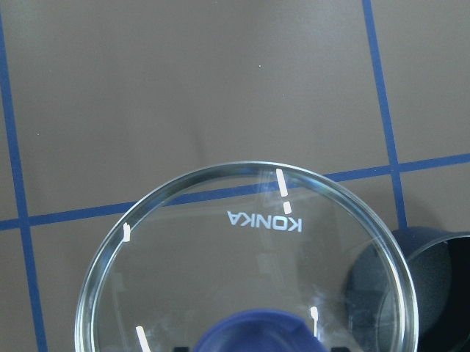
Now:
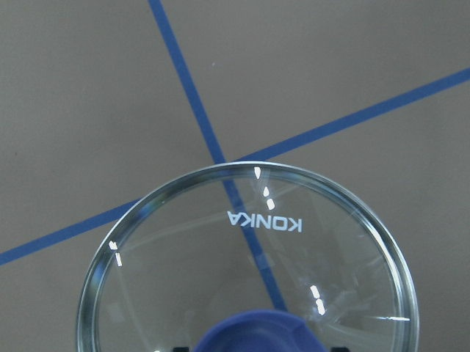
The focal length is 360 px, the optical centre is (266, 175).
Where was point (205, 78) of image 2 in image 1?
[27, 137]
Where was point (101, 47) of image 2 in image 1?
out of view
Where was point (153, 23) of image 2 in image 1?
out of view
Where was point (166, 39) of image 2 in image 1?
[2, 97]
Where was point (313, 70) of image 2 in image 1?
[119, 153]
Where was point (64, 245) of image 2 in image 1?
out of view
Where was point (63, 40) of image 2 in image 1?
out of view
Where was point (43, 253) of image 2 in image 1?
out of view
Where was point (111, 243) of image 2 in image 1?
moved
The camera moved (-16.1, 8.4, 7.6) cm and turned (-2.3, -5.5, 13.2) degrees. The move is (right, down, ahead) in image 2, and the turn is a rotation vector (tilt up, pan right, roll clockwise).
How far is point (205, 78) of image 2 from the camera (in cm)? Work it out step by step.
Same point in image 1: (27, 137)
Lens distortion: small
Without the rotation = (27, 137) rotated by (2.3, 5.5, -13.2) degrees = (70, 174)
Parallax in x = 70 − 205 = -135 px
Pixels from centre = 70 − 266 = -196 px
Depth = (focal length × move right − pixels from centre × move ahead) ÷ parallax = (360 × (-16.1) − (-196) × 7.6) ÷ (-135) = (-5796 − (-1489.6)) ÷ (-135) = -4306.4 ÷ (-135) = 31.9 cm
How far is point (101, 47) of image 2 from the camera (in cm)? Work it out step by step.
Same point in image 1: out of view, so can't triangulate
Depth by eye ≈ 31.1 cm
